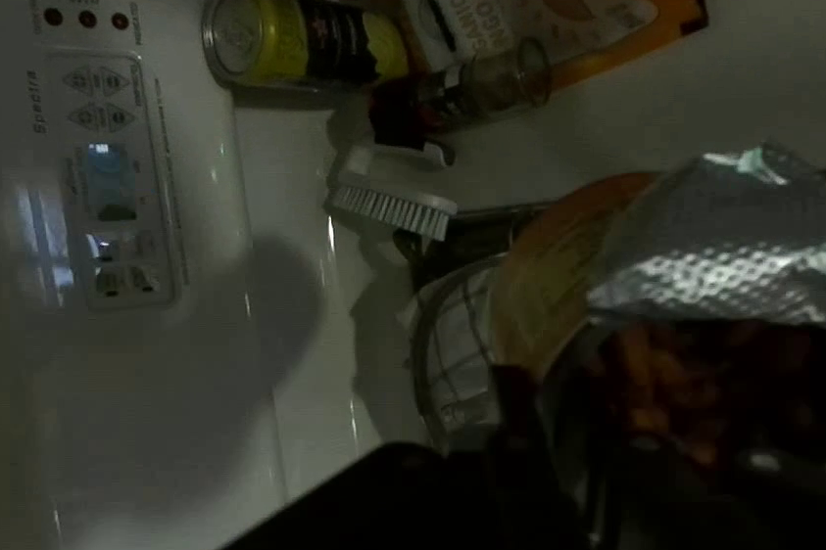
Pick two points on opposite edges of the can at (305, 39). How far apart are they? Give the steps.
Actual size ≈ 13.6 cm
Edges: (201, 33), (404, 46)
Apparent size = √((404 - 201)² + (46 - 33)²) = 203 px
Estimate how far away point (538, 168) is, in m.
0.478
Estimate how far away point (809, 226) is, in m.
0.148
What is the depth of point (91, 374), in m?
0.426
